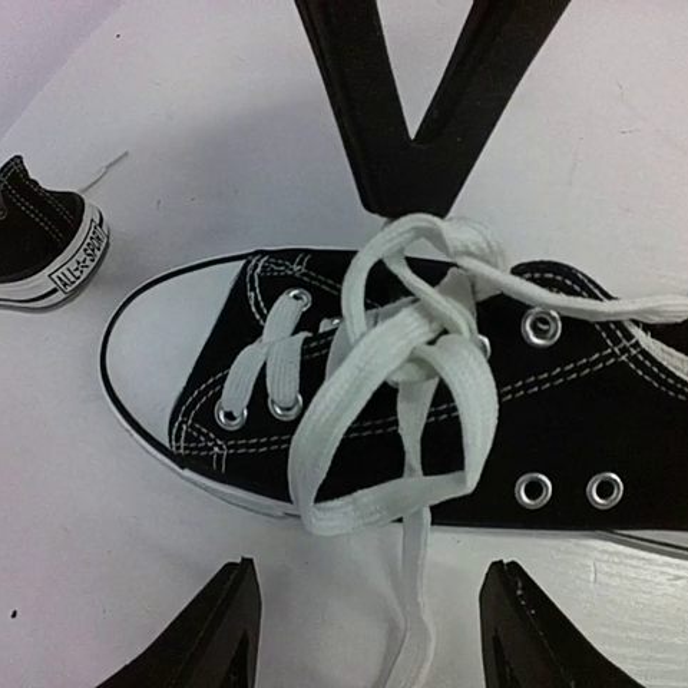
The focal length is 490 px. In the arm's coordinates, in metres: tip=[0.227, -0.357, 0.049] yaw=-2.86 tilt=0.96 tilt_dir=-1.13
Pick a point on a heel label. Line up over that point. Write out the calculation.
Heel label: at (70, 273)
Going straight down, the gripper lands at: (413, 580)
Offset right in the picture ≈ -0.165 m
Offset up in the picture ≈ 0.130 m
Picture right, in the arm's axes = (cos(yaw), sin(yaw)) = (cos(-2.86), sin(-2.86)) = (-0.961, -0.278)
Picture up, in the arm's axes = (-sin(yaw), cos(yaw)) = (0.278, -0.961)
Move = offset right × picture right + offset up × picture up = -0.165 × (-0.961, -0.278) + 0.130 × (0.278, -0.961) = (0.195, -0.079) m
New position = tip + move = (0.227, -0.357) + (0.195, -0.079) = (0.422, -0.436) m
Length of the move = √(0.195² + (-0.079)²) = 0.210 m
Lined up already (within 0.02 m)? 0.210 ≥ 0.02, so no
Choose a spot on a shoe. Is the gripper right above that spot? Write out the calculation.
Shoe: at (13, 244)
Going straight down, the gripper lands at: (413, 580)
Offset right in the picture ≈ -0.199 m
Offset up in the picture ≈ 0.141 m
Picture right, in the arm's axes = (cos(yaw), sin(yaw)) = (cos(-2.86), sin(-2.86)) = (-0.961, -0.278)
Picture up, in the arm's axes = (-sin(yaw), cos(yaw)) = (0.278, -0.961)
Move = offset right × picture right + offset up × picture up = -0.199 × (-0.961, -0.278) + 0.141 × (0.278, -0.961) = (0.230, -0.080) m
New position = tip + move = (0.227, -0.357) + (0.230, -0.080) = (0.457, -0.437) m
Length of the move = √(0.230² + (-0.080)²) = 0.244 m
Lined up (within 0.02 m)? 0.244 ≥ 0.02, so no
